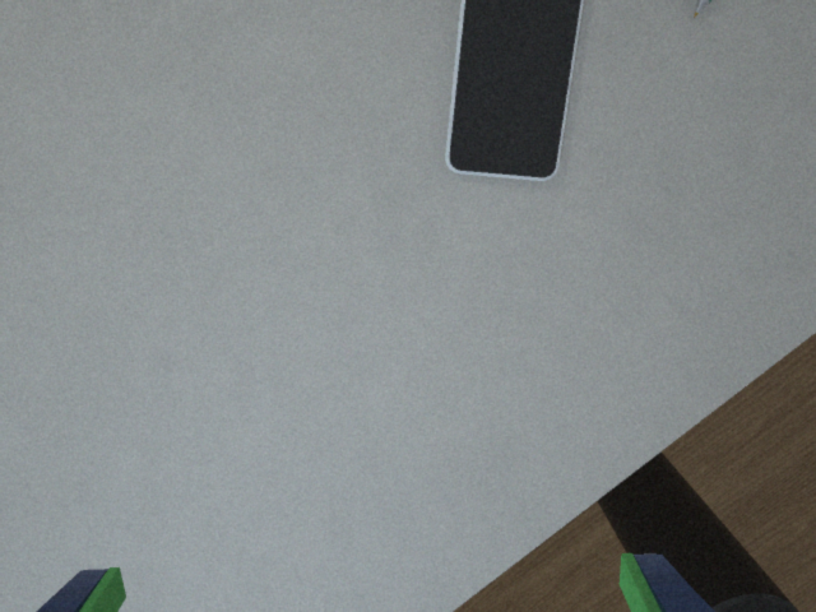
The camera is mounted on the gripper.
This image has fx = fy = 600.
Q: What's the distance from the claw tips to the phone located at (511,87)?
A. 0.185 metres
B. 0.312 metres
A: B.
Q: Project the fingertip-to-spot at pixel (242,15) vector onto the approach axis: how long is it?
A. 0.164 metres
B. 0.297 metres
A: B.
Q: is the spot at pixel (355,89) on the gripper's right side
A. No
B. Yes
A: A.
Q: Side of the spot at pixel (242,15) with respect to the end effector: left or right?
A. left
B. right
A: A.
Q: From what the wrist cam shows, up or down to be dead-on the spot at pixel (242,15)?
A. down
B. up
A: B.
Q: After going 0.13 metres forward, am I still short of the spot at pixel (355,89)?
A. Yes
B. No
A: A.
